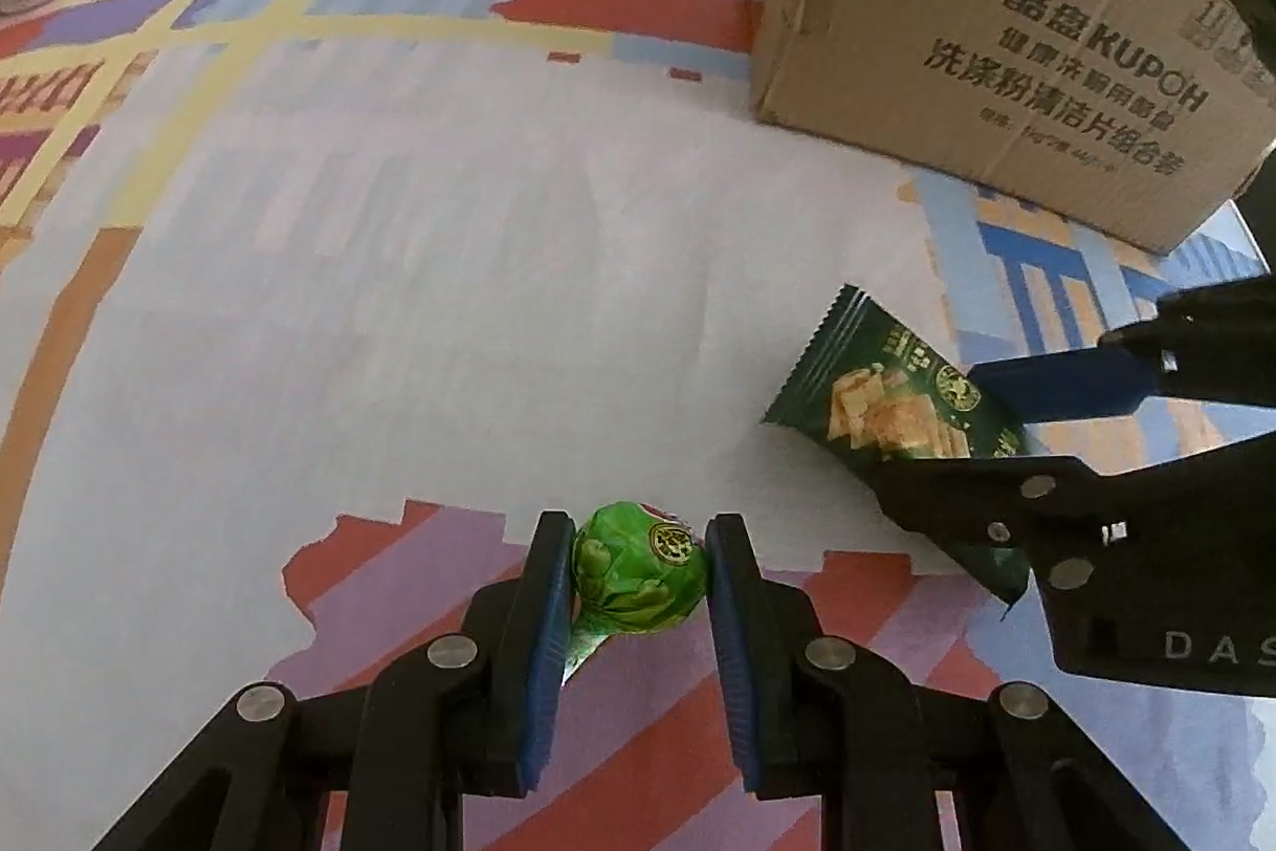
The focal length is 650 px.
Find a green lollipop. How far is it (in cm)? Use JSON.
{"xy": [638, 563], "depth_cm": 10.3}
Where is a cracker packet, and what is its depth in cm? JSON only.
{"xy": [865, 392], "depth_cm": 15.0}
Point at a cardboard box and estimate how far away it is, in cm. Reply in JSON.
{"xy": [982, 4], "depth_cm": 16.4}
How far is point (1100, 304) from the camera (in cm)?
21.7
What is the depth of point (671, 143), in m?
0.219
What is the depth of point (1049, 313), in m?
0.208
